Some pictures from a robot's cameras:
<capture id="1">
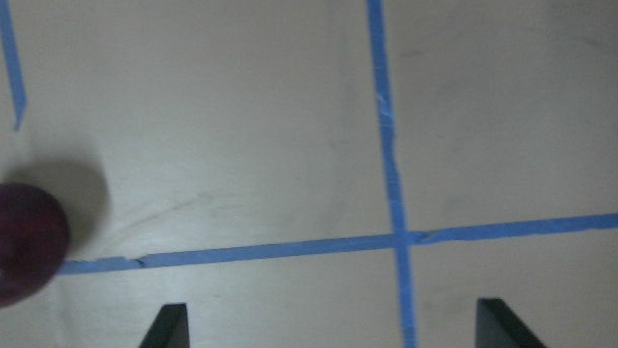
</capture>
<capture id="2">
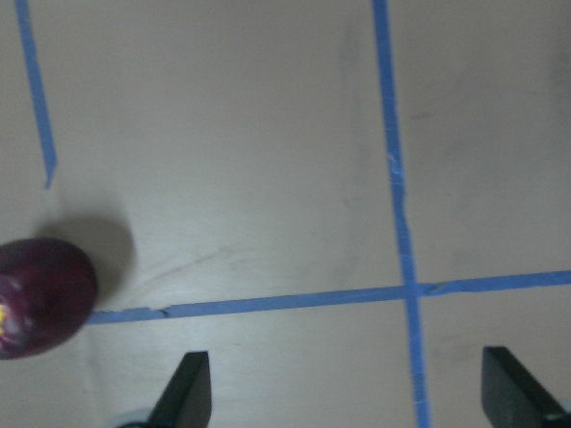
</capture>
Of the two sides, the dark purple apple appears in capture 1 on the left.
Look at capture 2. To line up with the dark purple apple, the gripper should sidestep left.
